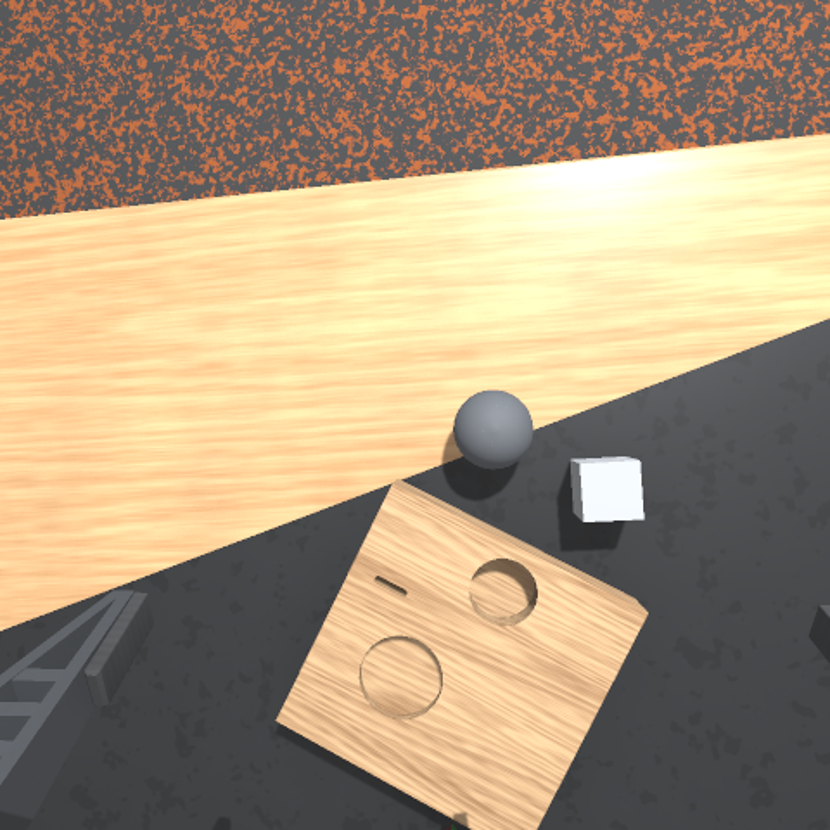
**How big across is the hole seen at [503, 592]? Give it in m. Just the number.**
0.034

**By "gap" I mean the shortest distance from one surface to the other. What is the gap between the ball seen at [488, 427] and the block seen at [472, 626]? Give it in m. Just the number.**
0.027

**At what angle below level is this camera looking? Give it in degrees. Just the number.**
85

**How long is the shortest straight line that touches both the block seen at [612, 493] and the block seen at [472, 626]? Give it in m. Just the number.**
0.026

